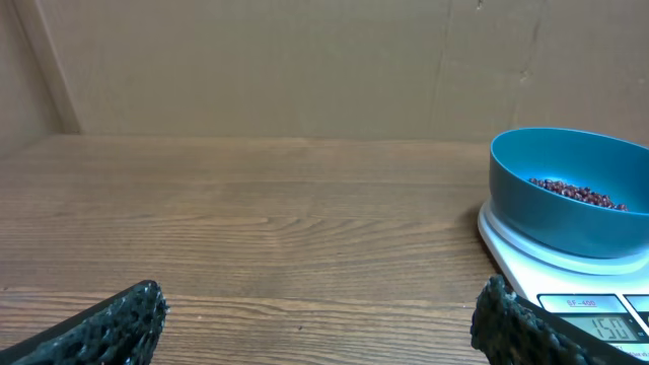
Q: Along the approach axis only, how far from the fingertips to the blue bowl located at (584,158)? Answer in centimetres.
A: 27.0
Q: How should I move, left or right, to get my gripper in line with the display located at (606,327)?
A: right
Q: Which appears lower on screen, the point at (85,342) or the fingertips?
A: the point at (85,342)
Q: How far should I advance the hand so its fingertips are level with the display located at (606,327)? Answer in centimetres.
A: 10.5
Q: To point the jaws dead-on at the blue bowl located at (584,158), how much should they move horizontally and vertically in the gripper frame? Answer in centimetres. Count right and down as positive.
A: [29.0, 6.3]
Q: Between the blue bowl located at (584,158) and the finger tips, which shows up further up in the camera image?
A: the blue bowl located at (584,158)
